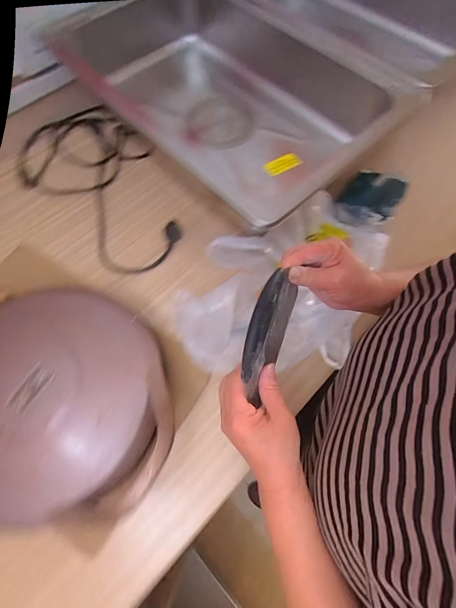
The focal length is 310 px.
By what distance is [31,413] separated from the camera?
13.72 inches

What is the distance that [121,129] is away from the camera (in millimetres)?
654

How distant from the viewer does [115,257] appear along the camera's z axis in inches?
22.28

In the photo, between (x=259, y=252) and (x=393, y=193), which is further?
(x=393, y=193)

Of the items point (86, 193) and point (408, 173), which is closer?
point (86, 193)

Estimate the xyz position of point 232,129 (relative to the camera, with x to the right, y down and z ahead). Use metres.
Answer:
(0.008, -0.344, 0.602)

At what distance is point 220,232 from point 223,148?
0.493 feet

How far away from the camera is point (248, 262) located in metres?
0.509

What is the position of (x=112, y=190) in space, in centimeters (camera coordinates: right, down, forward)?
(-24.2, -23.7, 64.0)

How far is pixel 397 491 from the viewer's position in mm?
207

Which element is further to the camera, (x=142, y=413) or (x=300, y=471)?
(x=142, y=413)

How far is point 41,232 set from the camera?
588mm

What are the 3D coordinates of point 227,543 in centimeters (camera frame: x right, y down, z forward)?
(-0.1, 87.2, 110.9)

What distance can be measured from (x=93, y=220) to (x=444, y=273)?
0.544 m

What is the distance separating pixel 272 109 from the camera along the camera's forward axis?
588 millimetres

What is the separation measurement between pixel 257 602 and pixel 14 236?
1.328 meters

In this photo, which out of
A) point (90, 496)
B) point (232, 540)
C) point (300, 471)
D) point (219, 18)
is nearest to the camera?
point (300, 471)

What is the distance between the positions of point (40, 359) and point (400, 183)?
64.6cm

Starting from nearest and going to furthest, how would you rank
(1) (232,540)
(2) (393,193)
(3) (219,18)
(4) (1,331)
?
(4) (1,331) → (2) (393,193) → (3) (219,18) → (1) (232,540)

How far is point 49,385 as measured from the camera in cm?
36.0

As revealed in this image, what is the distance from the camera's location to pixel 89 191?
1.914ft

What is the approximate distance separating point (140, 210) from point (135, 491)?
0.523 metres

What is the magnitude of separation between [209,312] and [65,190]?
422 millimetres
